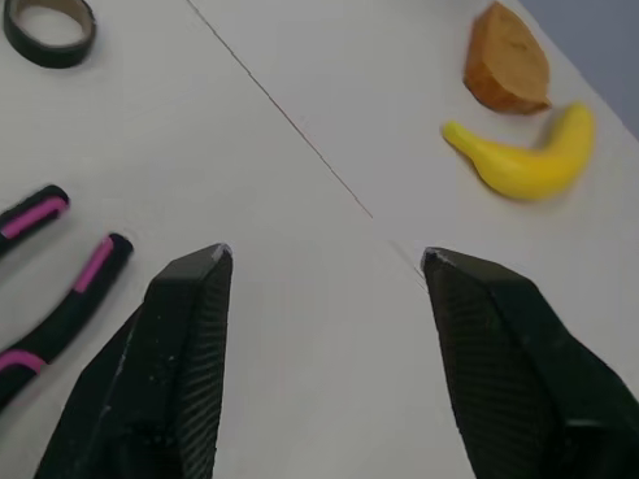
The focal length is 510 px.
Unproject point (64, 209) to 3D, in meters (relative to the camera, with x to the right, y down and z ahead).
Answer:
(-0.100, -0.012, 0.190)

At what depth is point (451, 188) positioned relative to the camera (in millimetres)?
352

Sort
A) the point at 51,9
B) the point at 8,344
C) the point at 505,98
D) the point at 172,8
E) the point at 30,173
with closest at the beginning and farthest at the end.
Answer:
the point at 8,344, the point at 30,173, the point at 51,9, the point at 172,8, the point at 505,98

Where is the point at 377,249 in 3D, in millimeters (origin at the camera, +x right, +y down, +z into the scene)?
(32, 6, 290)

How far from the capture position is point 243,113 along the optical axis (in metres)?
0.277

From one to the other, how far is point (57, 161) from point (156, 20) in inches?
4.28

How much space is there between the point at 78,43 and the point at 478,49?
1.059 feet

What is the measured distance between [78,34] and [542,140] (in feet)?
1.236

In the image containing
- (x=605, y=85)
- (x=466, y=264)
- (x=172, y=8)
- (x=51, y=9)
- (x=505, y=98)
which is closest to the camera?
(x=466, y=264)

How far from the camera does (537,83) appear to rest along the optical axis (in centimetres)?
43.4

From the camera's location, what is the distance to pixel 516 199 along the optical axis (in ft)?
1.287

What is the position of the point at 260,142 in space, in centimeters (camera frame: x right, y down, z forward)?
(-3.3, -5.4, 27.5)

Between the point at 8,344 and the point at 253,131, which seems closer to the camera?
the point at 8,344

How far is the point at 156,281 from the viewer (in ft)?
0.247

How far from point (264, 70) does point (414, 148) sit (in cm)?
11.6

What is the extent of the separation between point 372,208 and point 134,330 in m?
0.244

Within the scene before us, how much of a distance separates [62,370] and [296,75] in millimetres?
215

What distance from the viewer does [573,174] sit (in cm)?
39.5

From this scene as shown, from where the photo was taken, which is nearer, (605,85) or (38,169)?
(38,169)

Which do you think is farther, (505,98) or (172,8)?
(505,98)

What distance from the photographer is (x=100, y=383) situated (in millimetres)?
62

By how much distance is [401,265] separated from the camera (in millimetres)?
295

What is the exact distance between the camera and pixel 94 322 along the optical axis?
19.2cm
